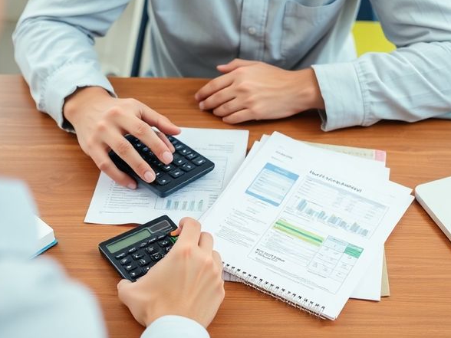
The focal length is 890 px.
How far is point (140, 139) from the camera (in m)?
1.341
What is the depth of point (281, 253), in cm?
123.4
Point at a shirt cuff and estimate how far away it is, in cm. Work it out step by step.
Location: (68, 86)
Opposite edges: (42, 110), (97, 66)
Span in pixels = sqrt((97 - 42)**2 + (110 - 66)**2) = 70 px
Real span ~ 11.3 cm
Distance = focal length * real span / span in pixels = 890 * 11.3 / 70 = 143.7 cm
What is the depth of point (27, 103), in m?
1.477
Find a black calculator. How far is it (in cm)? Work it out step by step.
Location: (164, 172)
Opposite edges: (111, 159), (211, 170)
Span in pixels = sqrt((211 - 111)**2 + (170 - 159)**2) = 101 px
Real span ~ 14.9 cm
Distance = focal length * real span / span in pixels = 890 * 14.9 / 101 = 131.3 cm
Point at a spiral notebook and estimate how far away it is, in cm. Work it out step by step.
Location: (304, 222)
Opposite edges: (205, 231), (410, 204)
Span in pixels = sqrt((410 - 205)**2 + (231 - 204)**2) = 207 px
Real span ~ 29.5 cm
Distance = focal length * real span / span in pixels = 890 * 29.5 / 207 = 126.8 cm
